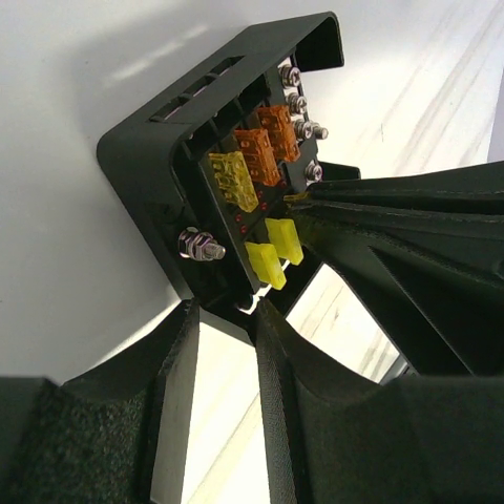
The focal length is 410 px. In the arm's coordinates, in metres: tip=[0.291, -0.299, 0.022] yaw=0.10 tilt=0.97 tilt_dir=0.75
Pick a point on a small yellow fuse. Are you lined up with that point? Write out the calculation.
Small yellow fuse: pixel (284, 238)
Spot straight below the gripper: (210, 303)
Error right in the picture ≈ 0.019 m
Error up in the picture ≈ 0.024 m
Picture right, in the arm's axes = (cos(yaw), sin(yaw)) = (cos(0.10), sin(0.10)) = (0.995, 0.100)
Picture up, in the arm's axes = (-sin(yaw), cos(yaw)) = (-0.100, 0.995)
Move = error right × picture right + error up × picture up = 0.019 × (0.995, 0.100) + 0.024 × (-0.100, 0.995) = (0.017, 0.026) m
Target = tip + move = (0.291, -0.299) + (0.017, 0.026) = (0.308, -0.273) m
Distance to move = √(0.017² + 0.026²) = 0.031 m
Lined up (within 0.02 m)? 0.031 ≥ 0.02, so no
